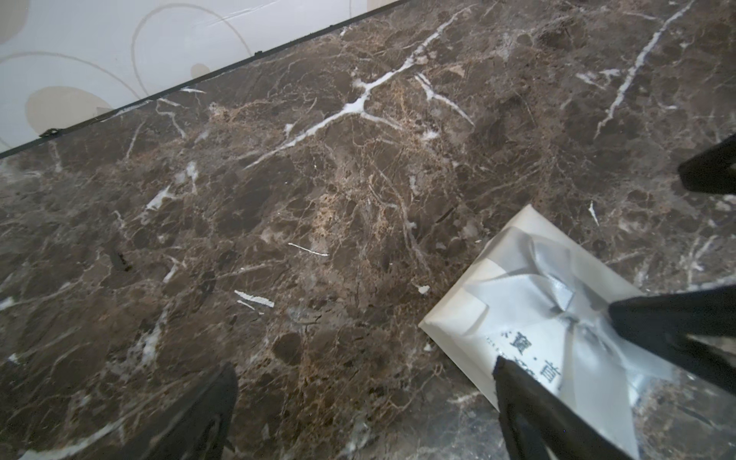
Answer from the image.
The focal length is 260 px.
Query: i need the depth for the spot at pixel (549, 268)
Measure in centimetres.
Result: Looks like 11.5 centimetres.
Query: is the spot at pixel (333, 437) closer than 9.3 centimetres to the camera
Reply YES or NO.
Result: NO
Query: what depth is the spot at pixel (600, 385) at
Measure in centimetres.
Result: Looks like 10.5 centimetres.
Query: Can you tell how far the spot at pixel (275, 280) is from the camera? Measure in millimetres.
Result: It's about 161 millimetres away.
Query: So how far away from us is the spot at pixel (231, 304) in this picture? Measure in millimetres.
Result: 156 millimetres, roughly.
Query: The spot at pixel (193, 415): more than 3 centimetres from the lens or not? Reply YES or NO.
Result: YES
